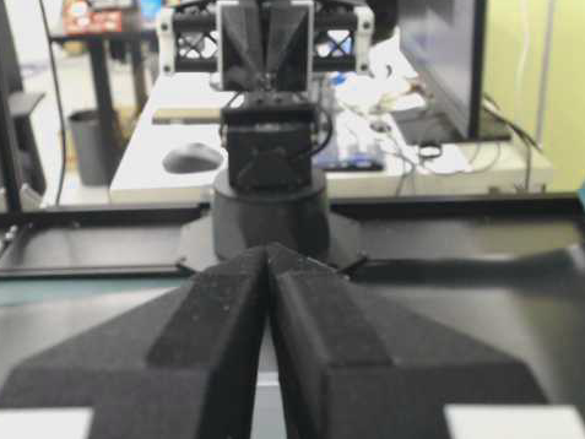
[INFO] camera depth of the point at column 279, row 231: 0.688 m
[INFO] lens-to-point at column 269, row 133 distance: 0.648 m
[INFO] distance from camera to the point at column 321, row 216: 0.715 m
